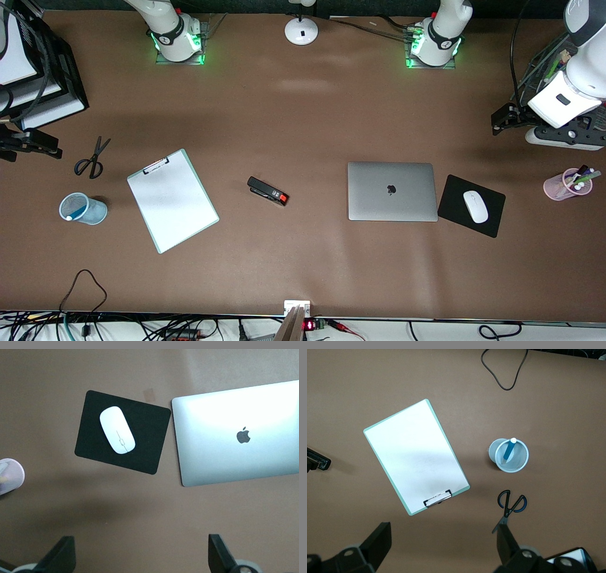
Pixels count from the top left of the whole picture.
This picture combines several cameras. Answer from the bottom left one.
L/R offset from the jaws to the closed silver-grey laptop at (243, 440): 21 cm to the right
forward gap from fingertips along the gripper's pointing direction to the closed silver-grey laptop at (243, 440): 36 cm
